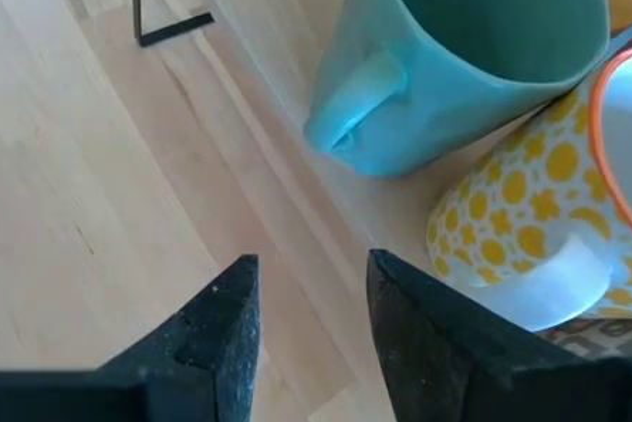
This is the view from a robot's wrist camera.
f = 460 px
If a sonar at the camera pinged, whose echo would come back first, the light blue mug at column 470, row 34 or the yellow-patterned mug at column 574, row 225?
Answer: the yellow-patterned mug
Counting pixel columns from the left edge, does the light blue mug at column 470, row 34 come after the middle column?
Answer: yes
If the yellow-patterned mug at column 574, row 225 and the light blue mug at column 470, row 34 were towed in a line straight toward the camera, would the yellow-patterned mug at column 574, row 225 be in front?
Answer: yes
